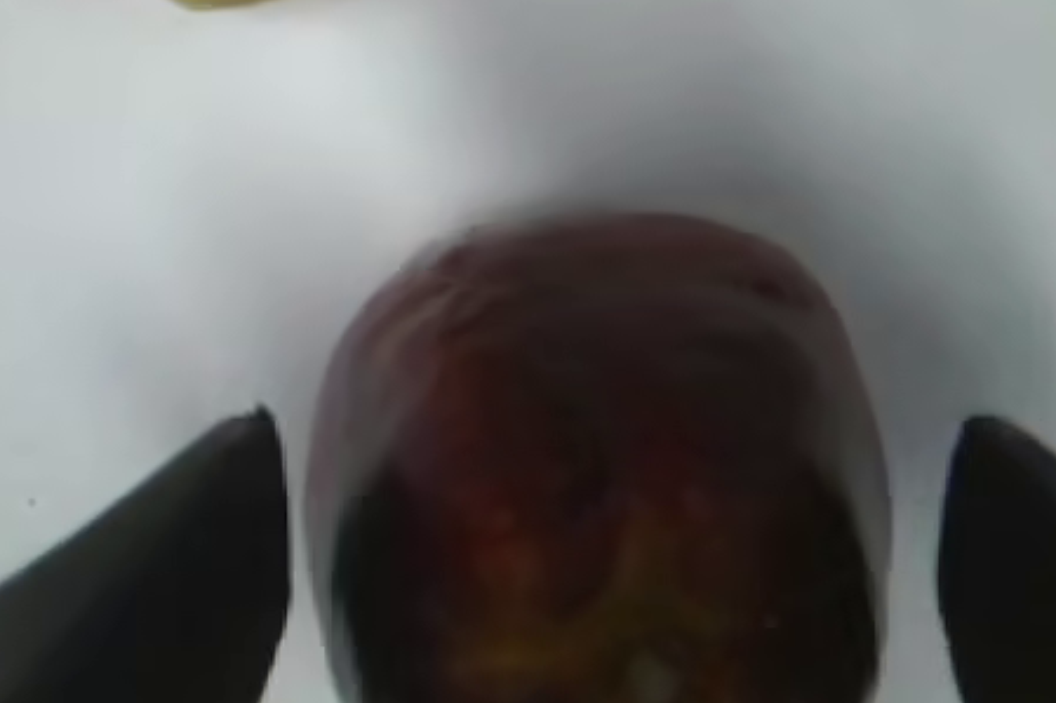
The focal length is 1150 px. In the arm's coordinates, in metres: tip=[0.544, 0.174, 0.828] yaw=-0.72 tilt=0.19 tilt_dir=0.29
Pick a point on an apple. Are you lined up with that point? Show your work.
Apple: at (598, 494)
Spot straight below the gripper: (609, 499)
Error right in the picture ≈ -0.005 m
Error up in the picture ≈ 0.013 m
Picture right, in the arm's axes = (cos(yaw), sin(yaw)) = (cos(-0.72), sin(-0.72)) = (0.752, -0.659)
Picture up, in the arm's axes = (-sin(yaw), cos(yaw)) = (0.659, 0.752)
Move = error right * picture right + error up * picture up = -0.005 * (0.752, -0.659) + 0.013 * (0.659, 0.752) = (0.005, 0.013) m
New position = tip + move = (0.544, 0.174) + (0.005, 0.013) = (0.549, 0.187) m
Distance to move = sqrt(0.005^2 + 0.013^2) = 0.014 m
Lined up (within 0.02 m)? 0.014 < 0.02, so yes
